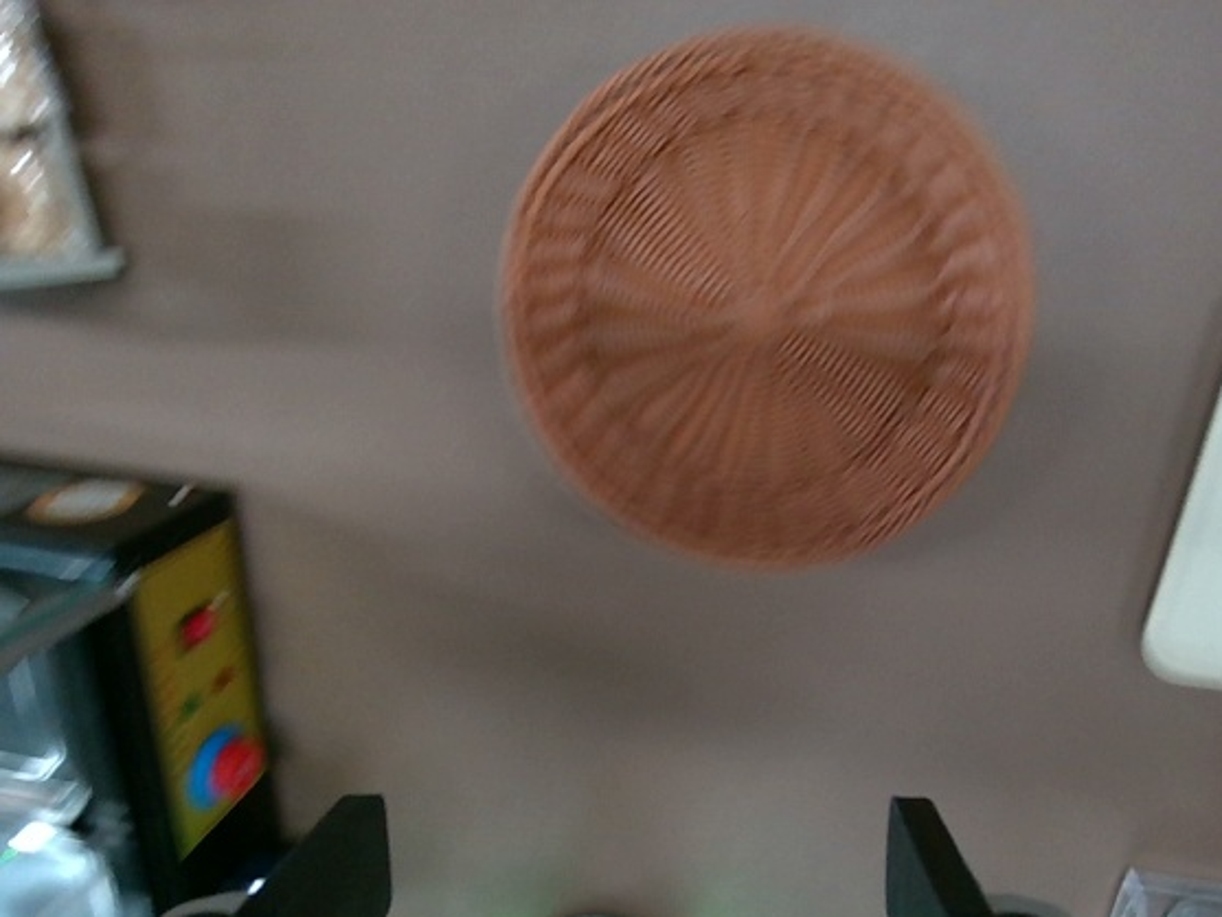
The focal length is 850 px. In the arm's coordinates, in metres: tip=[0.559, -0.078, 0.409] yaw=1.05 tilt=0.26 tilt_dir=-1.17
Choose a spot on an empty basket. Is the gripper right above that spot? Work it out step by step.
Empty basket: pixel (768, 297)
Going straight down, the gripper lands at: (783, 391)
Offset right in the picture ≈ -0.010 m
Offset up in the picture ≈ 0.057 m
Picture right, in the arm's axes = (cos(yaw), sin(yaw)) = (cos(1.05), sin(1.05)) = (0.498, 0.867)
Picture up, in the arm's axes = (-sin(yaw), cos(yaw)) = (-0.867, 0.498)
Move = offset right × picture right + offset up × picture up = -0.010 × (0.498, 0.867) + 0.057 × (-0.867, 0.498) = (-0.054, 0.020) m
New position = tip + move = (0.559, -0.078) + (-0.054, 0.020) = (0.505, -0.058) m
Distance to move = √((-0.054)² + 0.020²) = 0.058 m
Lined up (within 0.02 m)? 0.058 ≥ 0.02, so no
